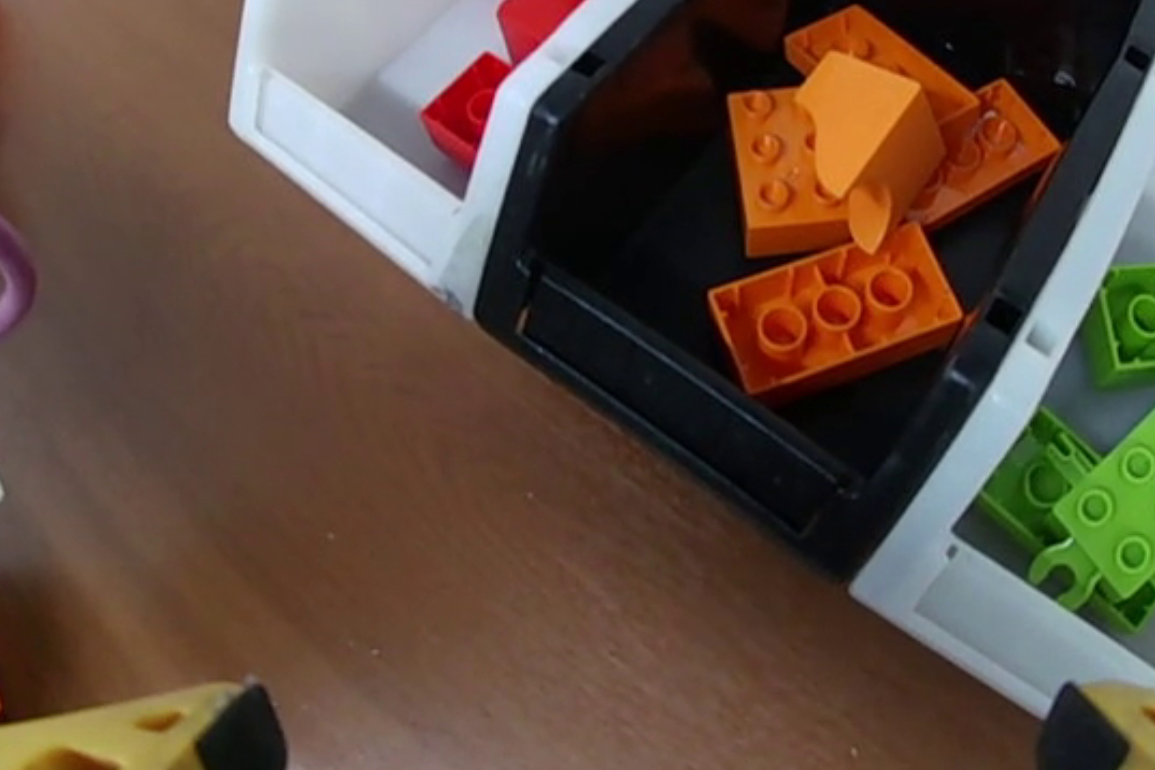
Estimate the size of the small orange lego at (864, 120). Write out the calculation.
Physical size ≈ 4.7 cm
Endpoints: (839, 54), (903, 217)
Size in the image = √((903 - 839)² + (217 - 54)²) = 175 px
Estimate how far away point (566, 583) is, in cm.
23.9
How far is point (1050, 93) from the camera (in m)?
0.270
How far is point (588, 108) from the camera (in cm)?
21.2
